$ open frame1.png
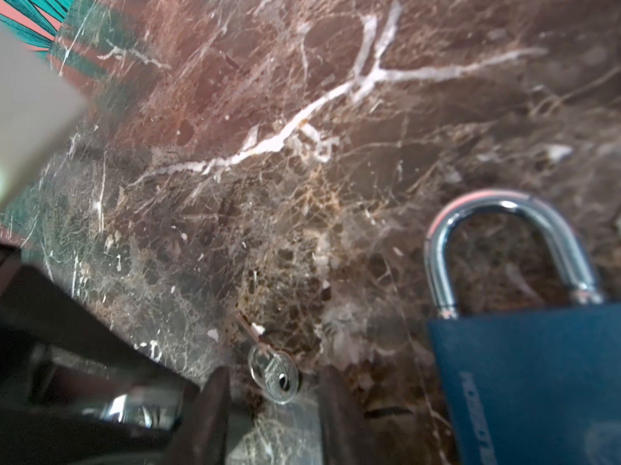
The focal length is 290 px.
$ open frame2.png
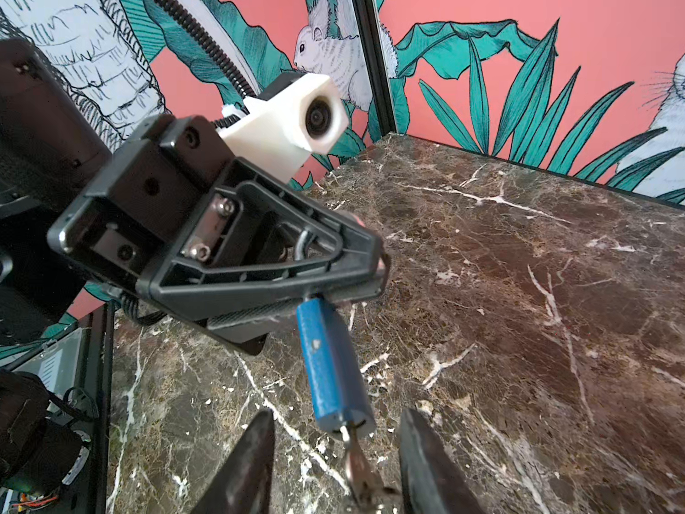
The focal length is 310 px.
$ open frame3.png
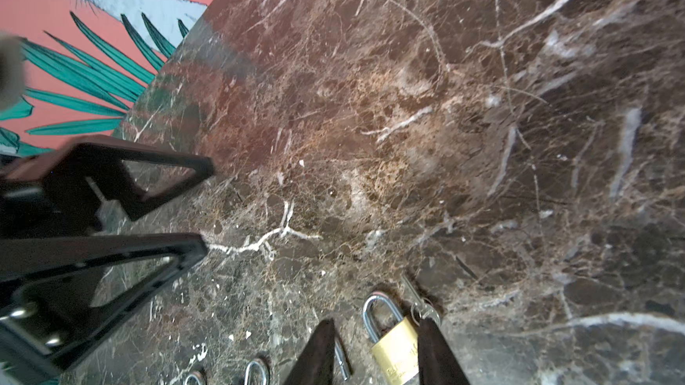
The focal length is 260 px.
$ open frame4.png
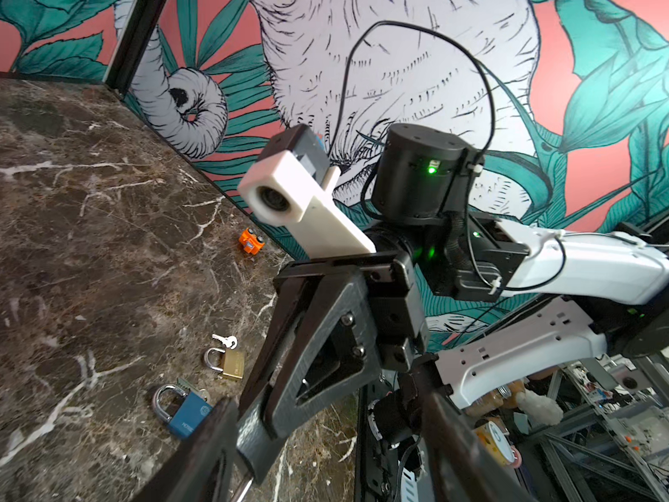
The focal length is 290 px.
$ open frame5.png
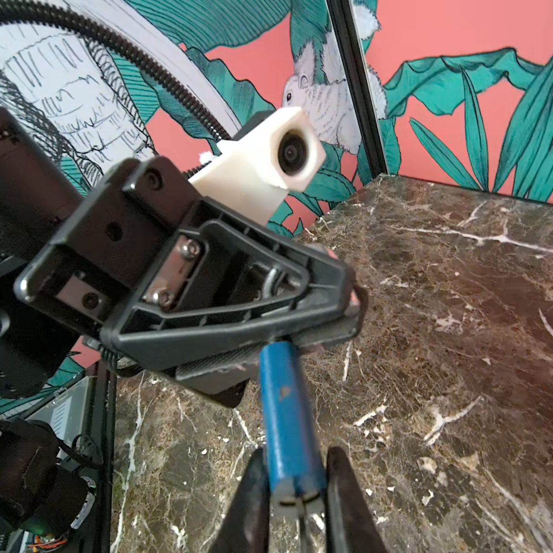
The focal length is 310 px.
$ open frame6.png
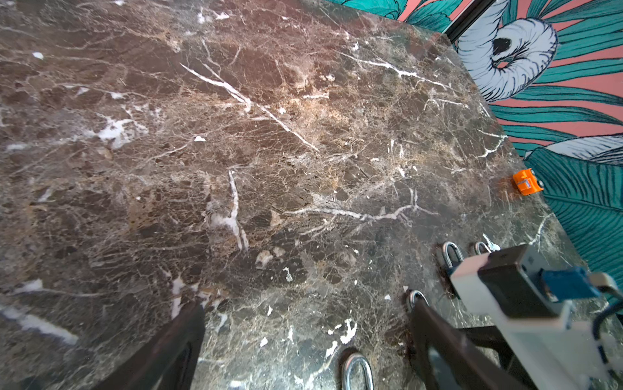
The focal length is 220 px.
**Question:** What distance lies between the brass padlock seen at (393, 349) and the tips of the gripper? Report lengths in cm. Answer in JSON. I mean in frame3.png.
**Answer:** {"result_cm": 8.9}

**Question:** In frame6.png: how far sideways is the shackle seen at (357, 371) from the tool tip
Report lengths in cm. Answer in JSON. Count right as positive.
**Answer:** {"right_cm": 4.8}

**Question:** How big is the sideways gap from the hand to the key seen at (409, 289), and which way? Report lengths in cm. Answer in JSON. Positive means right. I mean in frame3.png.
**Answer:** {"right_cm": 2.6}

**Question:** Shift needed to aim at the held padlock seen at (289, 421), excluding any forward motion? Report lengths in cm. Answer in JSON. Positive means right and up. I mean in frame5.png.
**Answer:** {"right_cm": 0.0, "up_cm": 2.4}

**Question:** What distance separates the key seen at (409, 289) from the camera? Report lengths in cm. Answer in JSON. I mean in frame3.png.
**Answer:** {"result_cm": 17.7}

